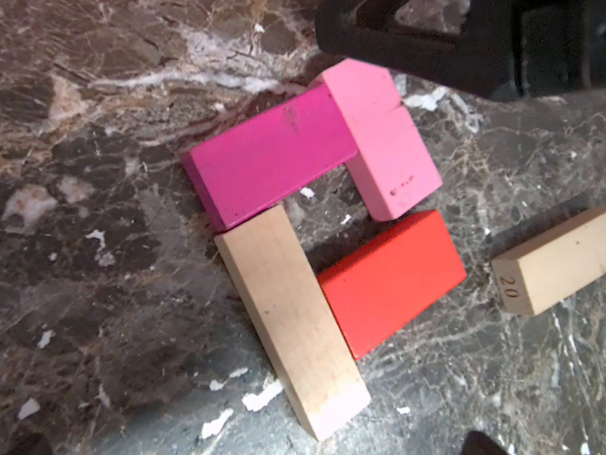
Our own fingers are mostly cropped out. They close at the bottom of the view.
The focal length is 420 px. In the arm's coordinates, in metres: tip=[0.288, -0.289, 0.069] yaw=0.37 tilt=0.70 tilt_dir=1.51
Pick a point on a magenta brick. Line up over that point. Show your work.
Magenta brick: pixel (272, 156)
Going straight down, the gripper lands at: (200, 396)
Error right in the image ~ 0.021 m
Error up in the image ~ 0.078 m
Image right, in the arm's axes = (cos(yaw), sin(yaw)) = (cos(0.37), sin(0.37)) = (0.932, 0.362)
Image up, in the arm's axes = (-sin(yaw), cos(yaw)) = (-0.362, 0.932)
Move = error right * image right + error up * image up = 0.021 * (0.932, 0.362) + 0.078 * (-0.362, 0.932) = (-0.009, 0.080) m
Target = tip + move = (0.288, -0.289) + (-0.009, 0.080) = (0.279, -0.209) m
Distance to move = sqrt((-0.009)**2 + 0.080**2) = 0.081 m
Already lined up (within 0.02 m)? 0.081 >= 0.02, so no
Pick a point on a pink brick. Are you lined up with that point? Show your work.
Pink brick: pixel (380, 136)
Going straight down, the gripper lands at: (200, 396)
Error right in the image ~ 0.066 m
Error up in the image ~ 0.090 m
Image right, in the arm's axes = (cos(yaw), sin(yaw)) = (cos(0.37), sin(0.37)) = (0.932, 0.362)
Image up, in the arm's axes = (-sin(yaw), cos(yaw)) = (-0.362, 0.932)
Move = error right * image right + error up * image up = 0.066 * (0.932, 0.362) + 0.090 * (-0.362, 0.932) = (0.029, 0.108) m
Target = tip + move = (0.288, -0.289) + (0.029, 0.108) = (0.317, -0.181) m
Distance to move = sqrt(0.029**2 + 0.108**2) = 0.112 m
Lined up (within 0.02 m)? 0.112 >= 0.02, so no
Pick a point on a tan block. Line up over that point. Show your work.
Tan block: pixel (290, 321)
Going straight down, the gripper lands at: (200, 396)
Error right in the image ~ 0.028 m
Error up in the image ~ 0.025 m
Image right, in the arm's axes = (cos(yaw), sin(yaw)) = (cos(0.37), sin(0.37)) = (0.932, 0.362)
Image up, in the arm's axes = (-sin(yaw), cos(yaw)) = (-0.362, 0.932)
Move = error right * image right + error up * image up = 0.028 * (0.932, 0.362) + 0.025 * (-0.362, 0.932) = (0.017, 0.033) m
Target = tip + move = (0.288, -0.289) + (0.017, 0.033) = (0.305, -0.256) m
Distance to move = sqrt(0.017**2 + 0.033**2) = 0.037 m
Already lined up (within 0.02 m)? 0.037 >= 0.02, so no
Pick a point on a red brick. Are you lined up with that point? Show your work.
Red brick: pixel (391, 282)
Going straight down, the gripper lands at: (200, 396)
Error right in the image ~ 0.070 m
Error up in the image ~ 0.036 m
Image right, in the arm's axes = (cos(yaw), sin(yaw)) = (cos(0.37), sin(0.37)) = (0.932, 0.362)
Image up, in the arm's axes = (-sin(yaw), cos(yaw)) = (-0.362, 0.932)
Move = error right * image right + error up * image up = 0.070 * (0.932, 0.362) + 0.036 * (-0.362, 0.932) = (0.052, 0.059) m
Target = tip + move = (0.288, -0.289) + (0.052, 0.059) = (0.340, -0.230) m
Distance to move = sqrt(0.052**2 + 0.059**2) = 0.079 m
Lined up (within 0.02 m)? 0.079 >= 0.02, so no
